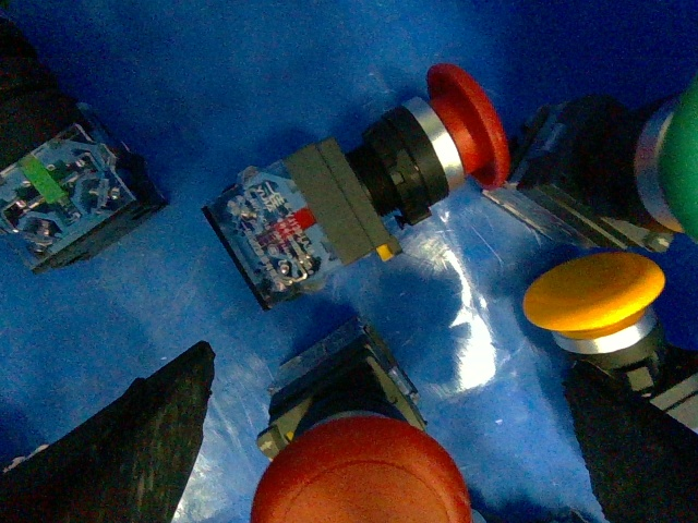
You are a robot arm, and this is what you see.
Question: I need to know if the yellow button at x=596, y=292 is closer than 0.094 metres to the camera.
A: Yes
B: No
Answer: B

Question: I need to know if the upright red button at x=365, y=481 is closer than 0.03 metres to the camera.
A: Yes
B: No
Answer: B

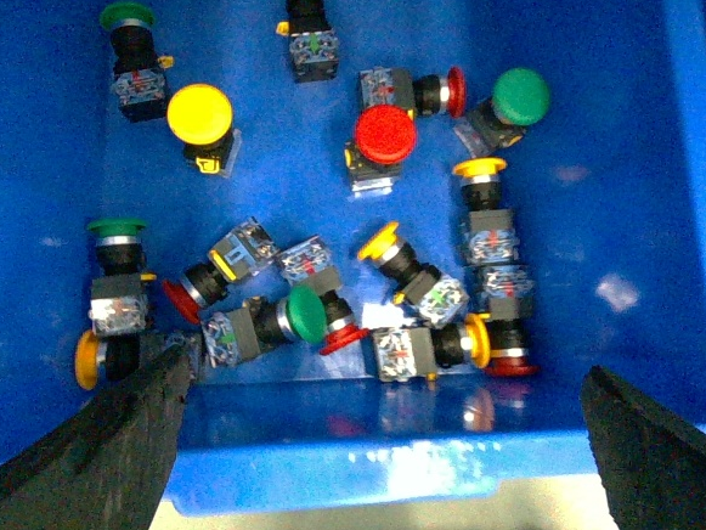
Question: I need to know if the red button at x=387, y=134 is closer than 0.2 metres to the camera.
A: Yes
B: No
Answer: B

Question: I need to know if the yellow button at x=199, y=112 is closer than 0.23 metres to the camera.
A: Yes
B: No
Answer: B

